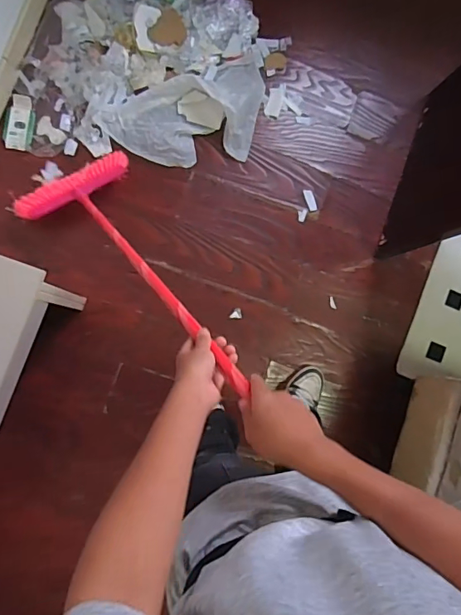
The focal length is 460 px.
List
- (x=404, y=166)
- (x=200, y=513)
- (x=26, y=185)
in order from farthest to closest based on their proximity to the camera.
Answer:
(x=404, y=166)
(x=26, y=185)
(x=200, y=513)

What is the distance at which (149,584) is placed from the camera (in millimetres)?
367

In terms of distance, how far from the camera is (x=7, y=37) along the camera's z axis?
1261 millimetres

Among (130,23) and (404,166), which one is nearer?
(130,23)

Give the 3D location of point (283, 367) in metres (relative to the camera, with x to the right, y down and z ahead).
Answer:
(0.155, 0.177, 1.364)

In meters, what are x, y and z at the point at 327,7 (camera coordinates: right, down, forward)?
(0.313, -0.971, 1.505)

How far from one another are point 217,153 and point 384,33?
2.278ft

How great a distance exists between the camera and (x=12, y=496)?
1.276 m

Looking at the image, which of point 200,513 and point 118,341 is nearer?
point 200,513

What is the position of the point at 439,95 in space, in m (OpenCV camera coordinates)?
(0.649, -0.659, 1.445)

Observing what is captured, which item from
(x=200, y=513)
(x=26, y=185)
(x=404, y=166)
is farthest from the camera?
(x=404, y=166)

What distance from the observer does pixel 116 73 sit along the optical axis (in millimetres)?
1325

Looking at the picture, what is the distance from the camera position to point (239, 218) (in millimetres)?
1379

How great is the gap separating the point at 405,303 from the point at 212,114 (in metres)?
0.815

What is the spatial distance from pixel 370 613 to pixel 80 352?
1142 mm

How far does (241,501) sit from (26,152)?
1178mm

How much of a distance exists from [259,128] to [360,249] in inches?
18.84

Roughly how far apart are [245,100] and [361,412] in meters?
0.970

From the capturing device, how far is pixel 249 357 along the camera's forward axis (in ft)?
4.409

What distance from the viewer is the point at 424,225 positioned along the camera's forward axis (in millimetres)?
1426

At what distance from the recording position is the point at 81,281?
1295mm

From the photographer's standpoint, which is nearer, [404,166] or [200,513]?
[200,513]

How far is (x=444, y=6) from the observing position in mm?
1431
